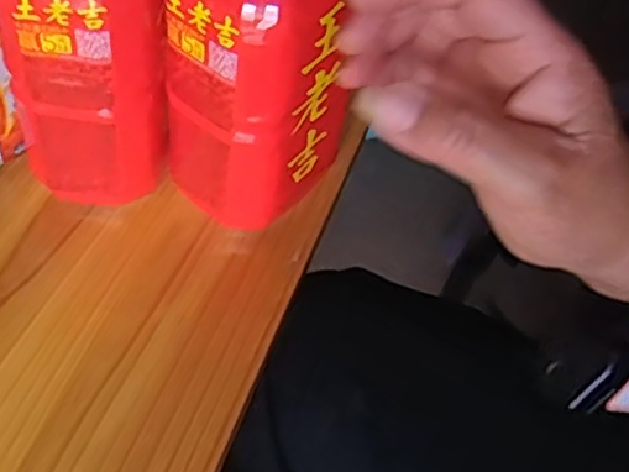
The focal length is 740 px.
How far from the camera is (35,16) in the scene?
0.291 metres

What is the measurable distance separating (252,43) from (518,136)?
0.367 feet

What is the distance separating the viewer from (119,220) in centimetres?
40.8

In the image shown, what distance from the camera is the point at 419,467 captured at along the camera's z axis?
0.458 m

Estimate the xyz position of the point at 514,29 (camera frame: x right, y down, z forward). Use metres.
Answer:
(0.063, -0.068, 0.246)

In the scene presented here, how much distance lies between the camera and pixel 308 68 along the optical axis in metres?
0.321

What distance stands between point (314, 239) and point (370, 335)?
0.098 meters

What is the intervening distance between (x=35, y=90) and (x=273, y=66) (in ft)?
0.391

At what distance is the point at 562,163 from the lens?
24.3cm

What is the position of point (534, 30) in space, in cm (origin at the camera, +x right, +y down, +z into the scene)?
(6.8, -6.6, 24.3)

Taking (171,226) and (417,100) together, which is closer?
(417,100)

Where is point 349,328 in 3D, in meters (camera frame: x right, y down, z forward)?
(0.018, 0.055, 0.484)

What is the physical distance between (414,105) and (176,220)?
203mm

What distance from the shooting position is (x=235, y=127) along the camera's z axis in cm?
33.8

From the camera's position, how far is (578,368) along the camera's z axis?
0.322 m

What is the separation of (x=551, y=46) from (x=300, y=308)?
27.3cm

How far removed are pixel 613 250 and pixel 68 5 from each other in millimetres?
221

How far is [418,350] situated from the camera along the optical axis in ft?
1.595

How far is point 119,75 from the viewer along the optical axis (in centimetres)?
32.1
